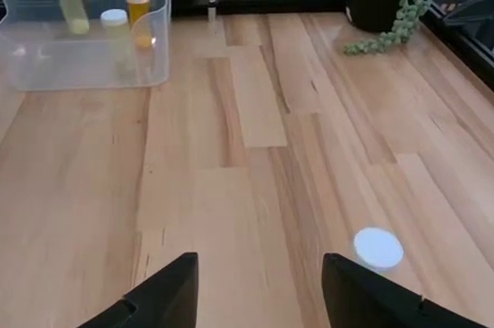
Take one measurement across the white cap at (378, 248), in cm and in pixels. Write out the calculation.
Real span ~ 2.5 cm
Endpoints: (368, 228), (388, 269)
Span in pixels = sqrt((388 - 368)**2 + (269 - 228)**2) = 46 px
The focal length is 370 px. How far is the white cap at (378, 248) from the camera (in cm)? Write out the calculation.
Depth = focal length * real span / span in pixels = 370 * 2.5 / 46 = 20.1 cm
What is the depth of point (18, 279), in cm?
25.1
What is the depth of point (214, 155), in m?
0.336
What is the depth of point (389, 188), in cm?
31.0
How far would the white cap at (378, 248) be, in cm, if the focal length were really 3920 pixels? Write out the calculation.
Depth = focal length * real span / span in pixels = 3920 * 2.5 / 46 = 213.0 cm
